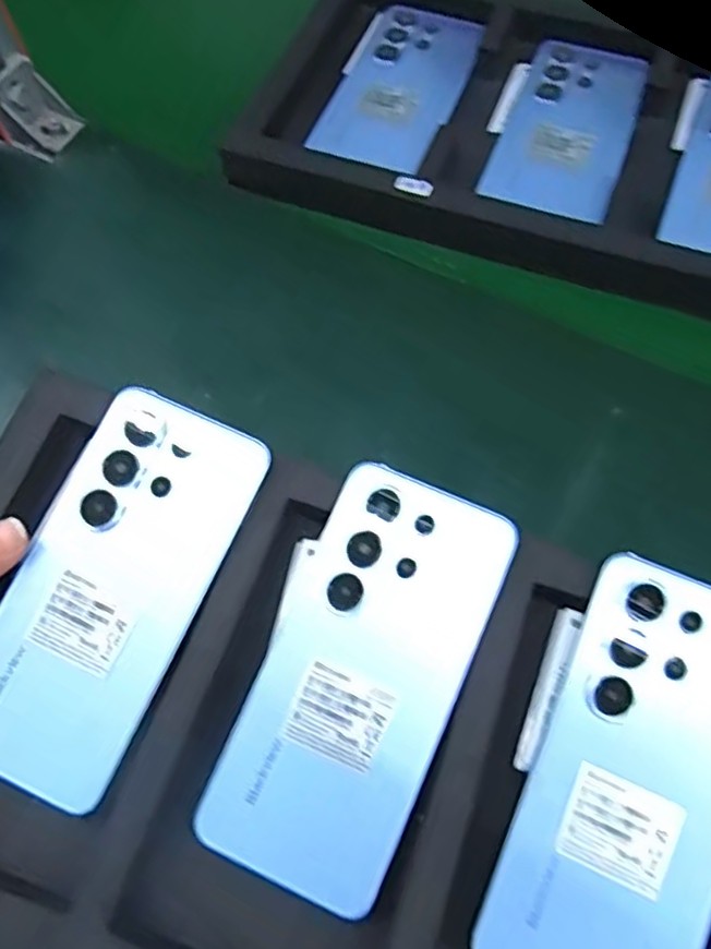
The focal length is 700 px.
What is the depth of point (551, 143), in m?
0.45
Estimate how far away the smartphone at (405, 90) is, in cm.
47.0
